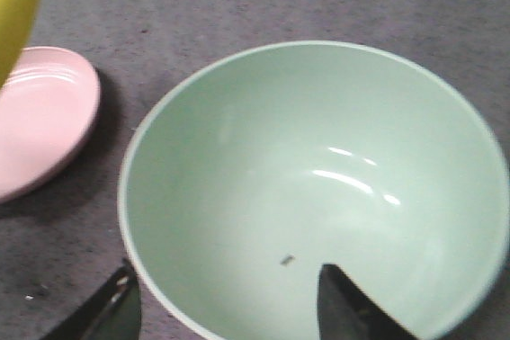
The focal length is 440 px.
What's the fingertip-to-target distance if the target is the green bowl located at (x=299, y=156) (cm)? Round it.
22 cm

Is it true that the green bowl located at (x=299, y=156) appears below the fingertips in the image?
no

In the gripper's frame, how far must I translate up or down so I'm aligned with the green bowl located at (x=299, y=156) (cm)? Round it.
down: 3 cm

